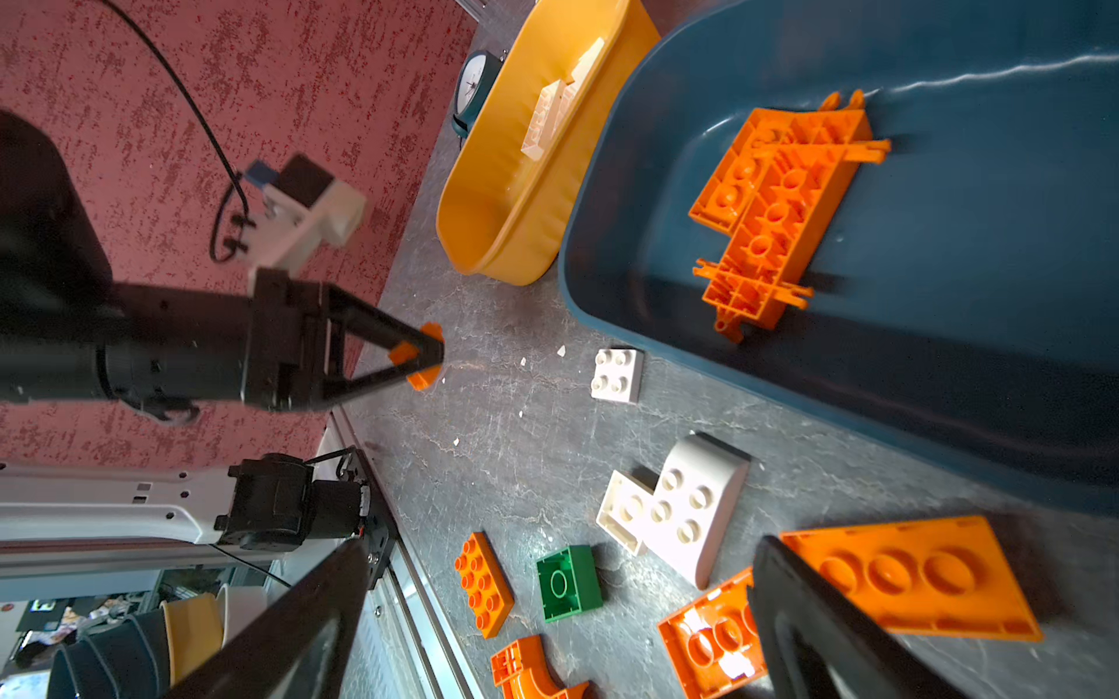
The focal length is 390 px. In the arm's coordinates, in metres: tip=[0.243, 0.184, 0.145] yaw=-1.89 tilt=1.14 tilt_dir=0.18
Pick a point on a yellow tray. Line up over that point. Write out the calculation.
Yellow tray: pixel (514, 239)
Spot straight below the gripper: (767, 561)
Gap right in the image ~ -0.119 m
Gap up in the image ~ 0.209 m
Image right, in the arm's axes = (cos(yaw), sin(yaw)) = (cos(-1.89), sin(-1.89)) = (-0.314, -0.949)
Image up, in the arm's axes = (-sin(yaw), cos(yaw)) = (0.949, -0.314)
Move = gap right * image right + gap up * image up = -0.119 * (-0.314, -0.949) + 0.209 * (0.949, -0.314) = (0.236, 0.047) m
New position = tip + move = (0.243, 0.184) + (0.236, 0.047) = (0.479, 0.231) m
Distance to move = sqrt(0.236**2 + 0.047**2) = 0.241 m
Already lined up (within 0.02 m)? 0.241 >= 0.02, so no
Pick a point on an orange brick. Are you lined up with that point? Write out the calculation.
Orange brick: pixel (484, 581)
Spot straight below the gripper: (767, 561)
Gap right in the image ~ -0.202 m
Gap up in the image ~ -0.015 m
Image right, in the arm's axes = (cos(yaw), sin(yaw)) = (cos(-1.89), sin(-1.89)) = (-0.314, -0.949)
Image up, in the arm's axes = (-sin(yaw), cos(yaw)) = (0.949, -0.314)
Move = gap right * image right + gap up * image up = -0.202 * (-0.314, -0.949) + (-0.015) * (0.949, -0.314) = (0.049, 0.196) m
New position = tip + move = (0.243, 0.184) + (0.049, 0.196) = (0.292, 0.380) m
Distance to move = sqrt(0.049**2 + 0.196**2) = 0.202 m
Lined up (within 0.02 m)? 0.202 >= 0.02, so no
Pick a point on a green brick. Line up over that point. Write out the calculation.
Green brick: pixel (565, 571)
Spot straight below the gripper: (767, 561)
Gap right in the image ~ -0.109 m
Gap up in the image ~ -0.007 m
Image right, in the arm's axes = (cos(yaw), sin(yaw)) = (cos(-1.89), sin(-1.89)) = (-0.314, -0.949)
Image up, in the arm's axes = (-sin(yaw), cos(yaw)) = (0.949, -0.314)
Move = gap right * image right + gap up * image up = -0.109 * (-0.314, -0.949) + (-0.007) * (0.949, -0.314) = (0.028, 0.106) m
New position = tip + move = (0.243, 0.184) + (0.028, 0.106) = (0.271, 0.290) m
Distance to move = sqrt(0.028**2 + 0.106**2) = 0.110 m
Already lined up (within 0.02 m)? 0.110 >= 0.02, so no
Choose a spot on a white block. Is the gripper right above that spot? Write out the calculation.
White block: pixel (615, 384)
Spot straight below the gripper: (767, 561)
Gap right in the image ~ -0.067 m
Gap up in the image ~ 0.094 m
Image right, in the arm's axes = (cos(yaw), sin(yaw)) = (cos(-1.89), sin(-1.89)) = (-0.314, -0.949)
Image up, in the arm's axes = (-sin(yaw), cos(yaw)) = (0.949, -0.314)
Move = gap right * image right + gap up * image up = -0.067 * (-0.314, -0.949) + 0.094 * (0.949, -0.314) = (0.110, 0.034) m
New position = tip + move = (0.243, 0.184) + (0.110, 0.034) = (0.353, 0.218) m
Distance to move = sqrt(0.110**2 + 0.034**2) = 0.115 m
Lined up (within 0.02 m)? 0.115 >= 0.02, so no
